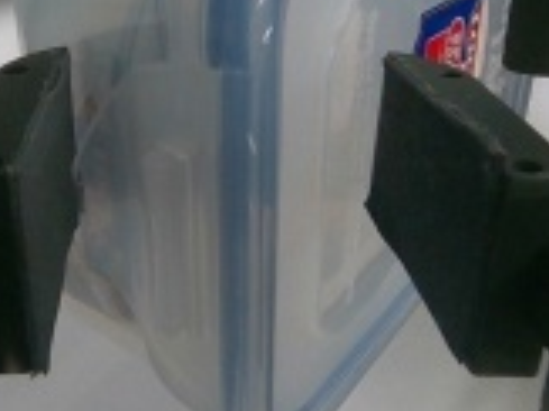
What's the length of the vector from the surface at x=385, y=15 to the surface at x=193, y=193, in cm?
5.2
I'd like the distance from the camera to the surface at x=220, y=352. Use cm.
11.0
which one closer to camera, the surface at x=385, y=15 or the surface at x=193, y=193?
surface at x=193, y=193
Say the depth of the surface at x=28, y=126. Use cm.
8.3
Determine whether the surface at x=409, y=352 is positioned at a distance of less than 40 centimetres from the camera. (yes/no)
Yes
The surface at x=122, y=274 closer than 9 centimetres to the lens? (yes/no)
No
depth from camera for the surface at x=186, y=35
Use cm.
9.2
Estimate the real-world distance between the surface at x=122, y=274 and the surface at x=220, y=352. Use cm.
2.4
